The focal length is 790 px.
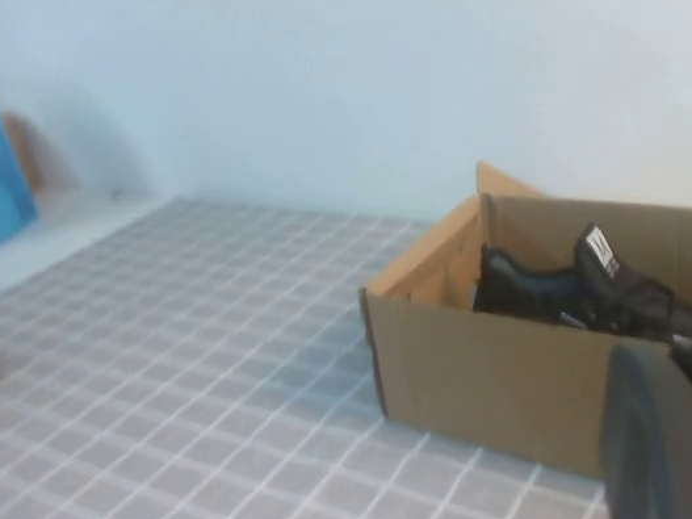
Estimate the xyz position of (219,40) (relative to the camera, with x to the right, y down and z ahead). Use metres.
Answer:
(-0.168, -0.293, 1.055)

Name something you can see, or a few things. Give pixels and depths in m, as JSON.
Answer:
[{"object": "box", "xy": [473, 373], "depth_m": 0.593}]

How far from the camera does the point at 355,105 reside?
3.281 feet

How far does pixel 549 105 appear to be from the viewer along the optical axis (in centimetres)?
87.1

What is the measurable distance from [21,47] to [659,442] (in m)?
1.339

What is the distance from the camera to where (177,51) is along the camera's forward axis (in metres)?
1.102

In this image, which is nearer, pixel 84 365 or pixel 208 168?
pixel 84 365

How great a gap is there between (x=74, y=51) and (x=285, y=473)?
836 mm

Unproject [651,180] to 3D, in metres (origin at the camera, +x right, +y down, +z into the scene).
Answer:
(0.332, -0.086, 0.856)

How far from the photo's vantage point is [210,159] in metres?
1.174

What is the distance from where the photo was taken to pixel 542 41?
0.838 metres

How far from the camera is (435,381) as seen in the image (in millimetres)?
622

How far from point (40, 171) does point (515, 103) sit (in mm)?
882

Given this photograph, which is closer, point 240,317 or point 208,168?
point 240,317

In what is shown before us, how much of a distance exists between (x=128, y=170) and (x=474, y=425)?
843 mm

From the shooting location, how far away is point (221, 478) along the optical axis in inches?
24.72

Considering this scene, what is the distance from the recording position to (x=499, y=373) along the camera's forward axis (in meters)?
0.578

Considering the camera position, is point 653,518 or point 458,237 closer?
point 653,518
